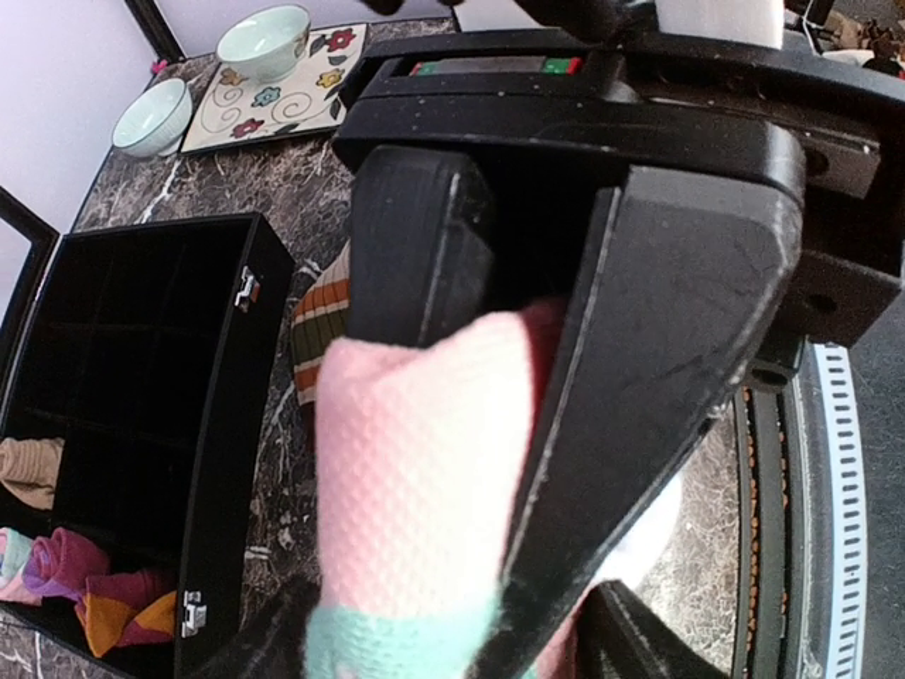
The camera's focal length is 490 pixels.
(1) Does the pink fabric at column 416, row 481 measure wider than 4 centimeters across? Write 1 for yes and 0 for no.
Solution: 0
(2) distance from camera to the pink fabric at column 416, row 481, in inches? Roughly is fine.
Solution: Looking through the camera, the pink fabric at column 416, row 481 is about 2 inches away.
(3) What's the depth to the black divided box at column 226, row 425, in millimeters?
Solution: Measured from the camera, the black divided box at column 226, row 425 is 307 millimeters away.
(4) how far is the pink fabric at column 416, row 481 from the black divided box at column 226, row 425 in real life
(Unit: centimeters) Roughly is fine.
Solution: Taking depth into account, the black divided box at column 226, row 425 and the pink fabric at column 416, row 481 are 30 centimeters apart.
